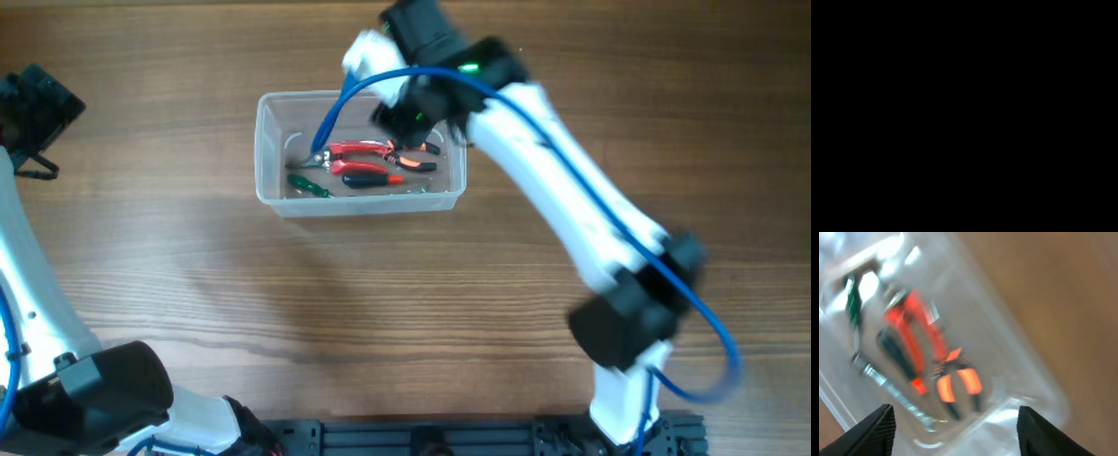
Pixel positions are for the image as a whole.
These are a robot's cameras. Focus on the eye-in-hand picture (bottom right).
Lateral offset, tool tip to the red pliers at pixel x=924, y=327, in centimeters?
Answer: 4.9 cm to the left
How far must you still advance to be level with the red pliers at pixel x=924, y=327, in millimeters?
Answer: 221 mm
